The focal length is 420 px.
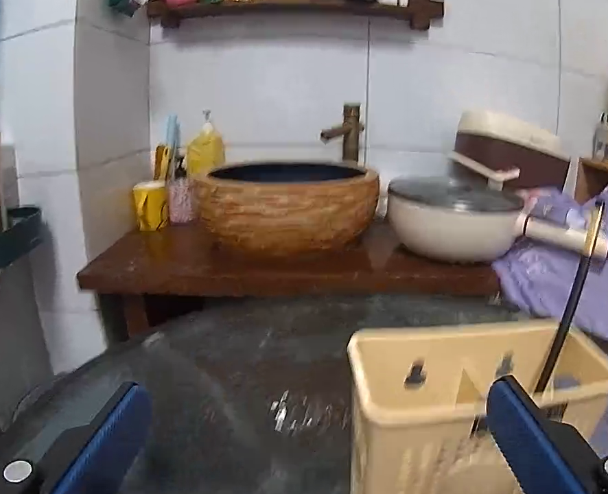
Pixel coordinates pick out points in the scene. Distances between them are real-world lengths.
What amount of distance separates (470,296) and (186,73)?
0.899 metres

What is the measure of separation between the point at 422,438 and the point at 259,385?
0.288 m

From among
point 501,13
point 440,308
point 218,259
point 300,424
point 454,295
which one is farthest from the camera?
point 501,13

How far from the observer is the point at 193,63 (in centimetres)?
104.0

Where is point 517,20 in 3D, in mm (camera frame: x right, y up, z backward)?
(612, 667, -986)

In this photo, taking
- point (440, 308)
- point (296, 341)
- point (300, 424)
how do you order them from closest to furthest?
point (300, 424), point (296, 341), point (440, 308)

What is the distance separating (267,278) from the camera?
0.711 meters

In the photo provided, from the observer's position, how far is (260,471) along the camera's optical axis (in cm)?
31.4

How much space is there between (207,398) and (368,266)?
1.393 feet

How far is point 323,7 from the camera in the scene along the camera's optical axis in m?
0.931

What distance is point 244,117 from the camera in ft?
3.566

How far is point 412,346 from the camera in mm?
230

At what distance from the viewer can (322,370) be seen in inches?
18.09

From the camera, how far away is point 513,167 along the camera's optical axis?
2.844ft

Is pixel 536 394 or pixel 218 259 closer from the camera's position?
pixel 536 394

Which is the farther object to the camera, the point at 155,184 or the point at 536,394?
the point at 155,184

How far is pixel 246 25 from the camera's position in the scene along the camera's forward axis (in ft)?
3.315

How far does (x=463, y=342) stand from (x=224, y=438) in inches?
9.37

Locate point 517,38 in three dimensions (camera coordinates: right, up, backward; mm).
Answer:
(613, 613, -1002)

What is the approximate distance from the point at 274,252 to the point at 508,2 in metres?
0.990

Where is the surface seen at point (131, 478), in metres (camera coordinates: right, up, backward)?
(-0.147, -0.193, -0.294)

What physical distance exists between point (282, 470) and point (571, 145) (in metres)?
1.261
